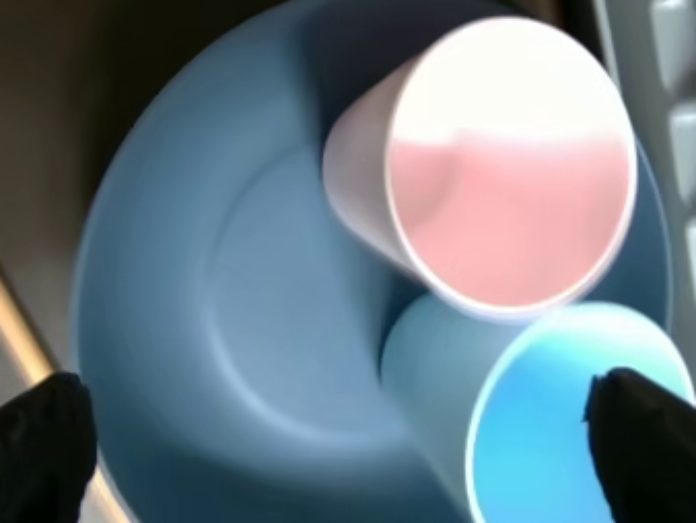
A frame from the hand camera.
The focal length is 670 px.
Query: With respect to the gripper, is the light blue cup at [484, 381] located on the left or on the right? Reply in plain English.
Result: From what I can see, right.
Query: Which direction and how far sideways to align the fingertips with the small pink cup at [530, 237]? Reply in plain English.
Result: Around 5.5 cm right.
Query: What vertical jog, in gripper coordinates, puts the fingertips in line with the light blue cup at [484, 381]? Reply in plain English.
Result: The up/down move of the end effector in its own frame that lines it up with the light blue cup at [484, 381] is 5.1 cm down.
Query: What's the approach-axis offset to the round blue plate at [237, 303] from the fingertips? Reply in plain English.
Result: About 11.8 cm.
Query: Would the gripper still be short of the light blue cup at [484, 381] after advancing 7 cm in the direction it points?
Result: nope
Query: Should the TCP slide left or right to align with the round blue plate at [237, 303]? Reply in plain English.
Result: Easy: left.
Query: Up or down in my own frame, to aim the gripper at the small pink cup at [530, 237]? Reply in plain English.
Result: In the gripper frame, the vertical direction toward the small pink cup at [530, 237] is down.
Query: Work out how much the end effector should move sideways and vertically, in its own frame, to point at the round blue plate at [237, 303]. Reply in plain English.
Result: The gripper should go 3.4 cm left and 7.2 cm down.
